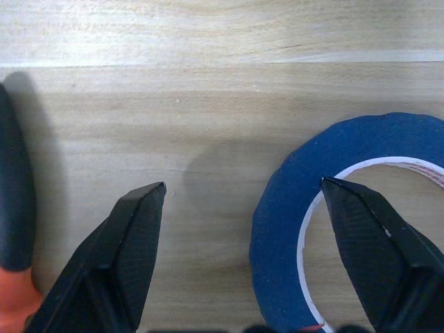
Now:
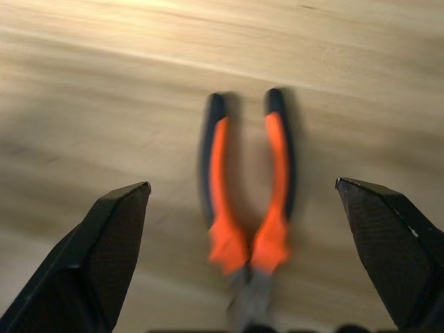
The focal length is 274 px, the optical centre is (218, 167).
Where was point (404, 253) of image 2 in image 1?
on the gripper
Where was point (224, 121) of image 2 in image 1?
out of view
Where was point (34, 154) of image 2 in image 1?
out of view
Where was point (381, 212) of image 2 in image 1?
on the gripper
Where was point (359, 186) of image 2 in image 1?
on the gripper
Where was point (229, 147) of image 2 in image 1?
out of view
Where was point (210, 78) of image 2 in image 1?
out of view
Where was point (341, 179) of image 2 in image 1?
on the gripper
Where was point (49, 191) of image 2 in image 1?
out of view
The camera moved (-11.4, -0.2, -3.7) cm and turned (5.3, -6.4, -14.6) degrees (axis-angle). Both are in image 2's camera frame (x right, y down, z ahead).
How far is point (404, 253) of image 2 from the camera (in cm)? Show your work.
In image 1: it moves with the camera, so can't triangulate
Estimated depth ~ 6.8 cm
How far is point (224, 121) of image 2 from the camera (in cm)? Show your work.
In image 1: out of view, so can't triangulate
Estimated depth ~ 16.6 cm
